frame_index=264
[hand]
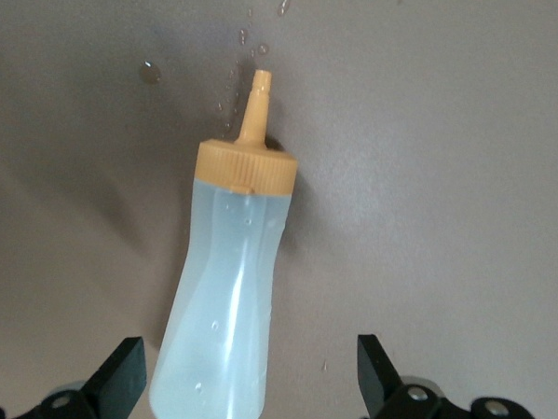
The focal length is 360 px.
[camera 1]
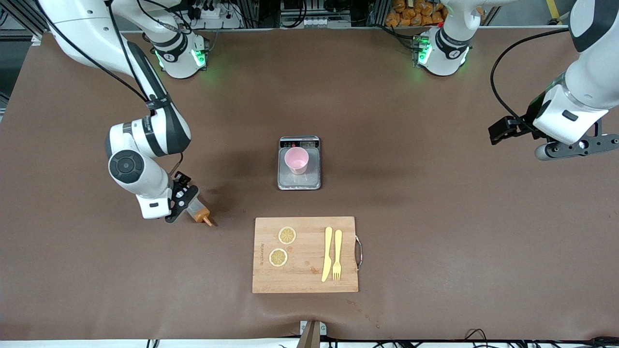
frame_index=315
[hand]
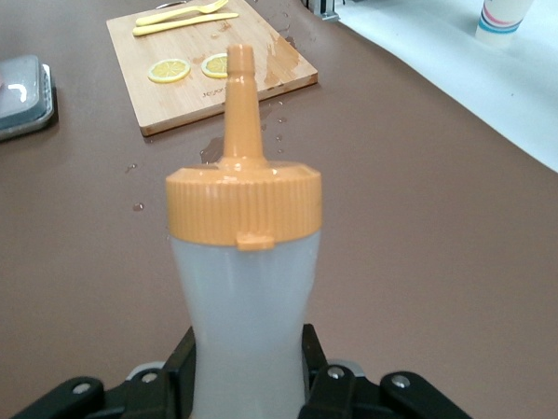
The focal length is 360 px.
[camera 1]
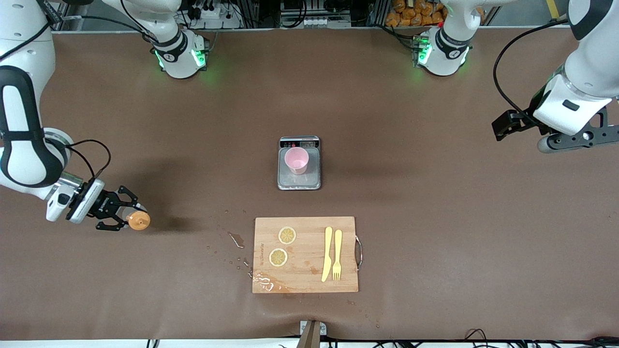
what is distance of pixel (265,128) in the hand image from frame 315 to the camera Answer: 43.5 centimetres.
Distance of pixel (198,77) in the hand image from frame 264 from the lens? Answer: 20.7 centimetres.
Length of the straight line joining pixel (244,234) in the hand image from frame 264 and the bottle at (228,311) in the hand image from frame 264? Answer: 4.0 centimetres.
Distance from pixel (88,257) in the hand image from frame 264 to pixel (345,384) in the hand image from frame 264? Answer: 20.1 centimetres.
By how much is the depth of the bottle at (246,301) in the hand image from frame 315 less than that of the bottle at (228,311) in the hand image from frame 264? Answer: 5.9 centimetres.
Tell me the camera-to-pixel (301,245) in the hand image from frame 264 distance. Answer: 23.5 centimetres.
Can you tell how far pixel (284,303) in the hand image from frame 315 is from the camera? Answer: 12.6 centimetres.
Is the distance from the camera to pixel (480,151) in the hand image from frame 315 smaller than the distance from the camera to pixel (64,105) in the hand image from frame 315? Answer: Yes.
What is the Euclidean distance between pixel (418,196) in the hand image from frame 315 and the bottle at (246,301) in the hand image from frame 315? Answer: 28.2 centimetres.
